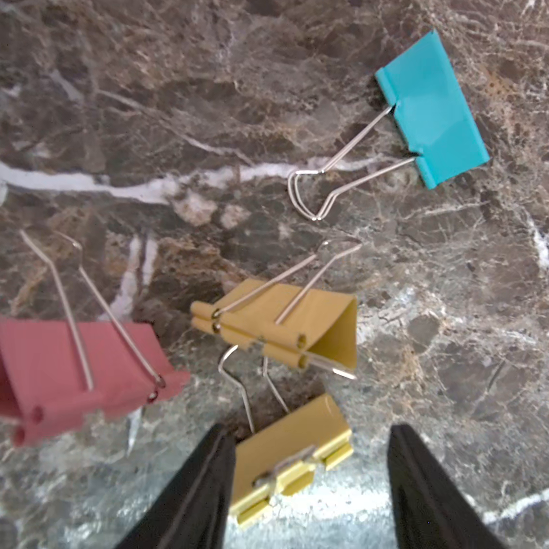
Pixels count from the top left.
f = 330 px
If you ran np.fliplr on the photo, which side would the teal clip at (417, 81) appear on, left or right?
Left
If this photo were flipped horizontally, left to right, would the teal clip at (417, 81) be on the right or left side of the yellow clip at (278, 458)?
Left
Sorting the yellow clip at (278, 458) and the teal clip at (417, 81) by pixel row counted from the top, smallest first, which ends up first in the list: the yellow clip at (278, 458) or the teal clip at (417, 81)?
The teal clip
